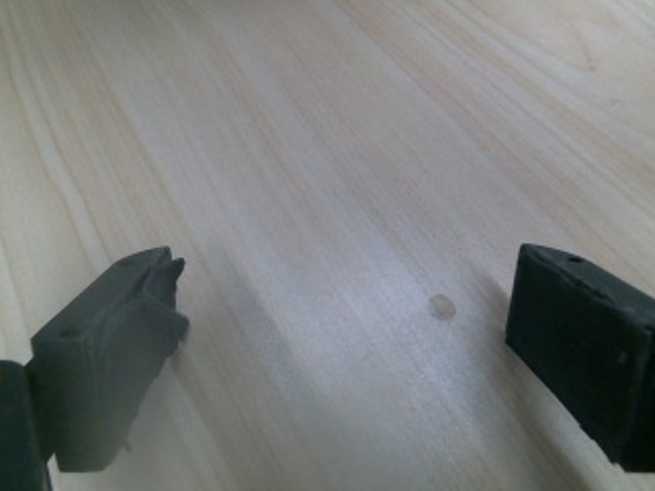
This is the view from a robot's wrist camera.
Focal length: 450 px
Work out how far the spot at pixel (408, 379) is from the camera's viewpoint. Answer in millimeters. The camera is 100 mm from the spot at pixel (408, 379).
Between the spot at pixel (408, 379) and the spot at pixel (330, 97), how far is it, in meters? The distance is about 0.086 m.
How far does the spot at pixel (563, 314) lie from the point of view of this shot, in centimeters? I'd say 7.6 cm.
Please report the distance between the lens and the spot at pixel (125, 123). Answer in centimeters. The spot at pixel (125, 123) sits about 13.4 cm away.
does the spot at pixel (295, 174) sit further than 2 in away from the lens yes
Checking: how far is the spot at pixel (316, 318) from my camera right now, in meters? I'd estimate 0.106 m.
